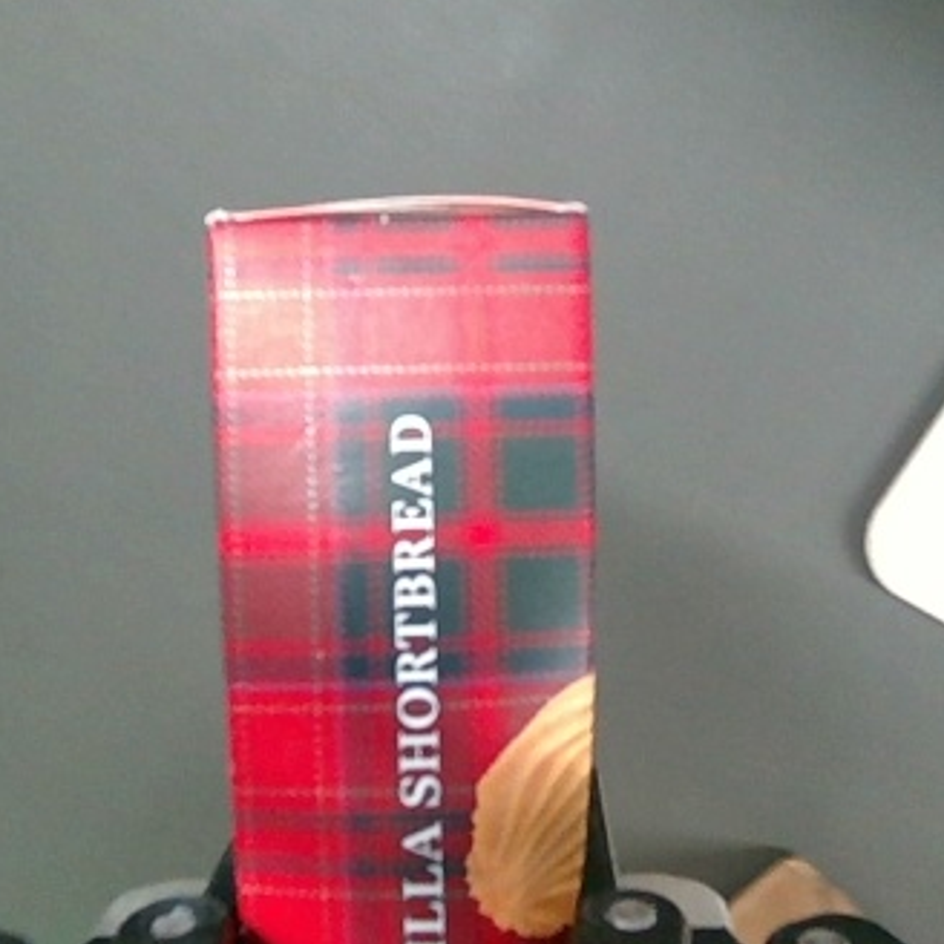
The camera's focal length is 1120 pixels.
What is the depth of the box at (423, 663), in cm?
12.1
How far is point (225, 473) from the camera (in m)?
0.119
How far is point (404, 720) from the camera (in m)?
0.121
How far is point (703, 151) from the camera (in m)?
0.541
